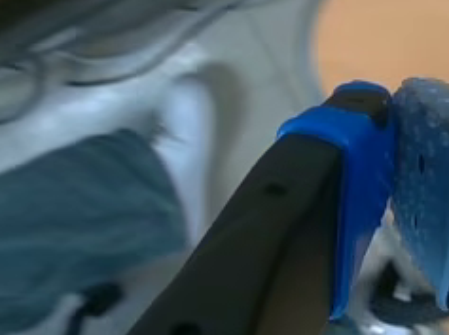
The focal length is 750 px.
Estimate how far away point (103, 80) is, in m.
1.15
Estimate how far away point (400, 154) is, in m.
0.13
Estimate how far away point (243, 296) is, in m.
0.07
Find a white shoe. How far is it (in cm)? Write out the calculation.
Location: (180, 141)
Opposite edges: (160, 158), (210, 162)
Size in pixels = √((210 - 160)² + (162 - 158)²) = 50 px
Actual size ≈ 7.0 cm
Depth = focal length × actual size / size in pixels = 750 × 7.0 / 50 = 105.0 cm
